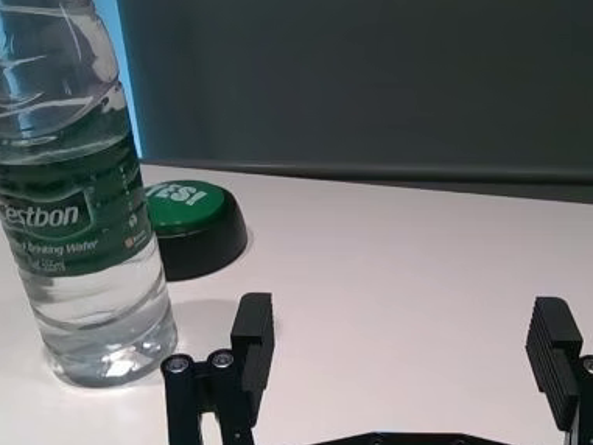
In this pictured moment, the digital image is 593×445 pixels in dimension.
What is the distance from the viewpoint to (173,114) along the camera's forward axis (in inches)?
28.11

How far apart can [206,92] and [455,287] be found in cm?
40.3

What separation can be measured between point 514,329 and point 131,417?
221 mm

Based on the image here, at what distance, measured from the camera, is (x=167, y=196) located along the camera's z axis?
454mm

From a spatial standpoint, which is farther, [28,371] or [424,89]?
[424,89]

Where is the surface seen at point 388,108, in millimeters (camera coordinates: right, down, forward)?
(98, -122, 649)

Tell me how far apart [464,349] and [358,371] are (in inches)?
2.52

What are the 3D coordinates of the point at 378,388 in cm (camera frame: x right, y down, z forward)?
(4.4, 8.8, 32.4)

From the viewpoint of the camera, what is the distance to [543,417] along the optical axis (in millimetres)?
296

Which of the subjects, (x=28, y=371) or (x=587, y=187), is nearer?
(x=28, y=371)

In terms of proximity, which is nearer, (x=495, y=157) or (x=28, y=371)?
(x=28, y=371)

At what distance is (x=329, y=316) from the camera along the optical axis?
15.04 inches

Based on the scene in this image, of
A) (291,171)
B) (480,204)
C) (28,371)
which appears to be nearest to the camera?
(28,371)

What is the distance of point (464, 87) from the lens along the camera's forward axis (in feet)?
2.034

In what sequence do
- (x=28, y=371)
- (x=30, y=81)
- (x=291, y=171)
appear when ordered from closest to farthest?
(x=30, y=81)
(x=28, y=371)
(x=291, y=171)

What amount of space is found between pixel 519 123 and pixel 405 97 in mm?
122

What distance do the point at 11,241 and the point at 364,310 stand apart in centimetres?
20.1

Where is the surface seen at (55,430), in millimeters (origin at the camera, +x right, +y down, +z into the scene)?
(-119, 103, 315)

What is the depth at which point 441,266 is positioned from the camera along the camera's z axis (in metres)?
0.424

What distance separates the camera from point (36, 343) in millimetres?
378

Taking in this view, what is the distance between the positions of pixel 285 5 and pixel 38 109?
0.415 meters

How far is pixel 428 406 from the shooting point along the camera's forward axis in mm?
310

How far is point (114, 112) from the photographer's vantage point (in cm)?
28.5
